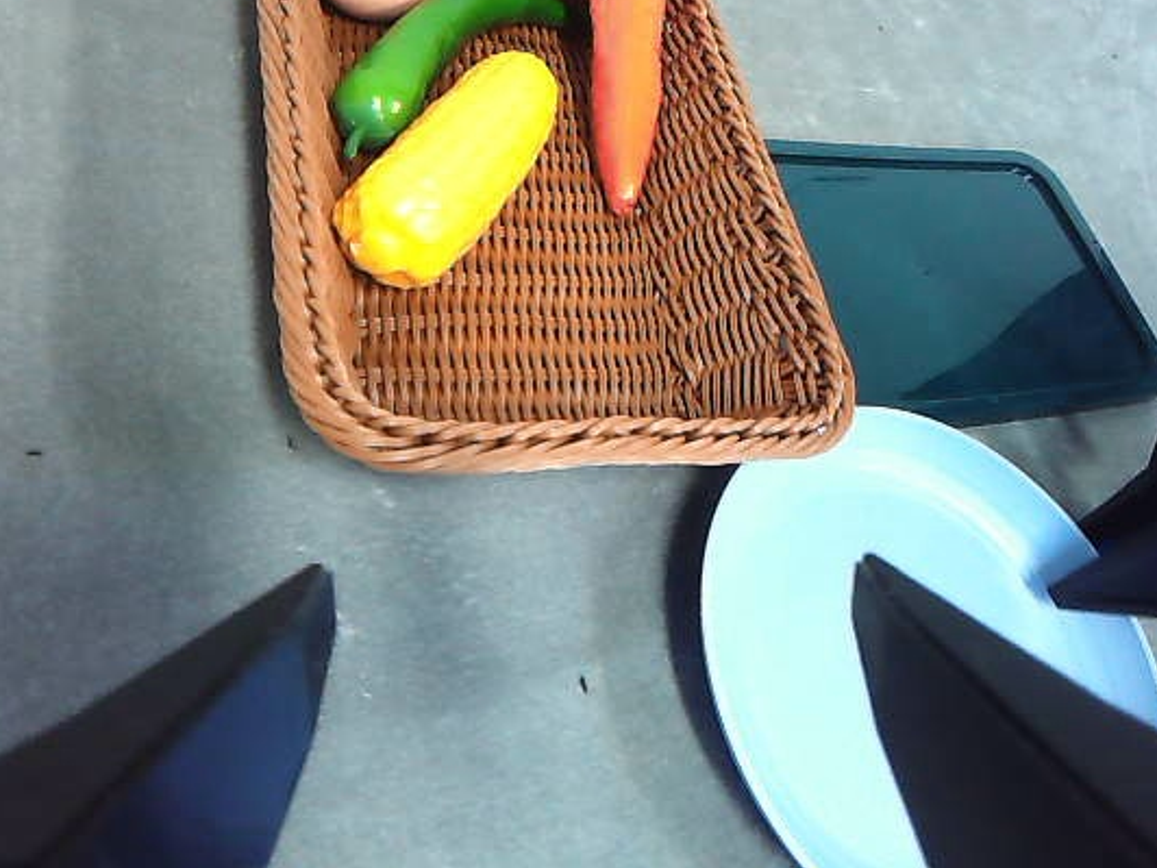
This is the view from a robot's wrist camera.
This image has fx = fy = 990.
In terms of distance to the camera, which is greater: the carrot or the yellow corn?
The carrot
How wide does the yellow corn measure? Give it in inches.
Around 1.7 inches
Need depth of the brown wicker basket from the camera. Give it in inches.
Around 11.4 inches
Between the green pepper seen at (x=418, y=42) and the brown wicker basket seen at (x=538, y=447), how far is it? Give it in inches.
Around 7.5 inches
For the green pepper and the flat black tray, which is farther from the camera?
The flat black tray
